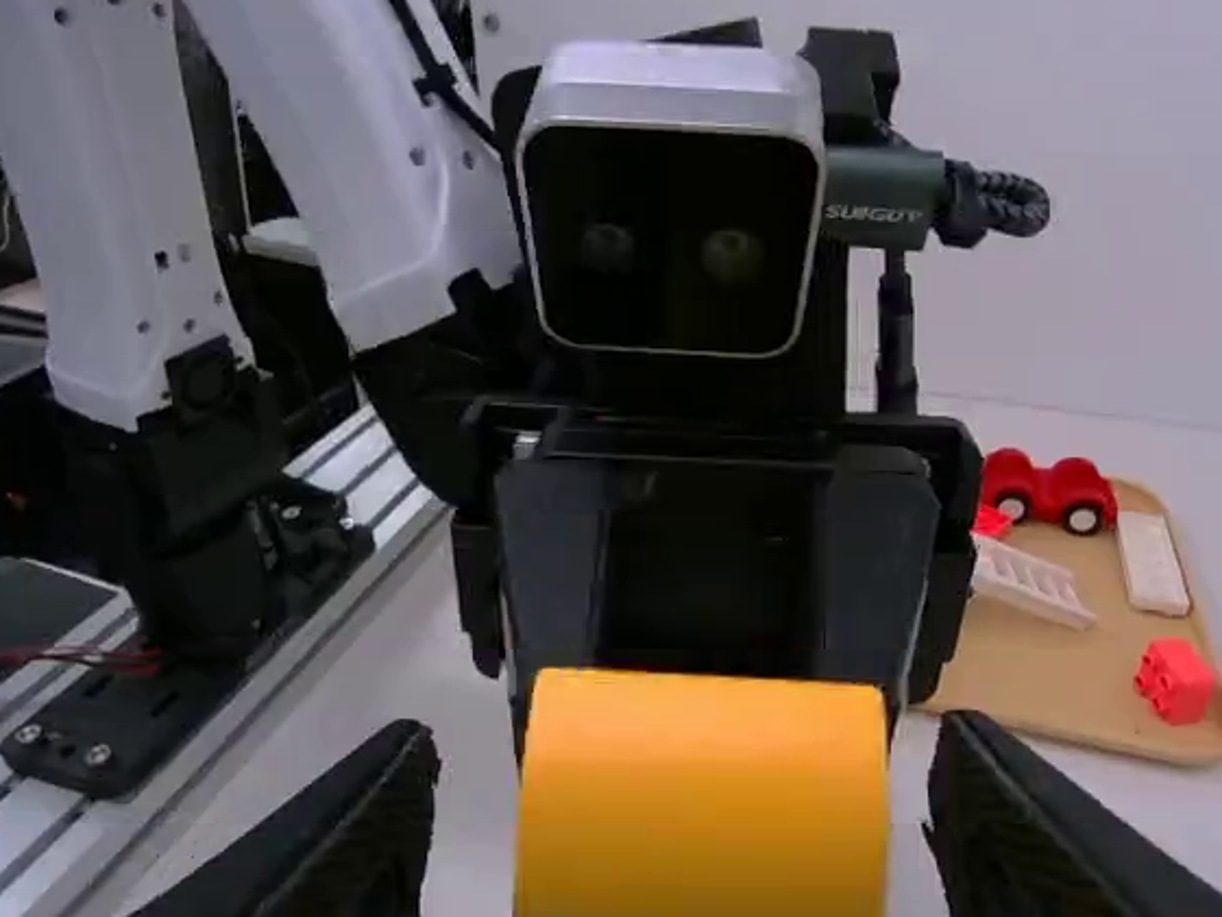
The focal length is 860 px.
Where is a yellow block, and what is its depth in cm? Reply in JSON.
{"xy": [709, 811], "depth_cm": 6.9}
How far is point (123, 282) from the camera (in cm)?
31.5
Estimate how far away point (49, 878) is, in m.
0.34
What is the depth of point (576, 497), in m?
0.14
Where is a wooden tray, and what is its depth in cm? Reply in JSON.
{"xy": [1053, 680], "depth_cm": 48.2}
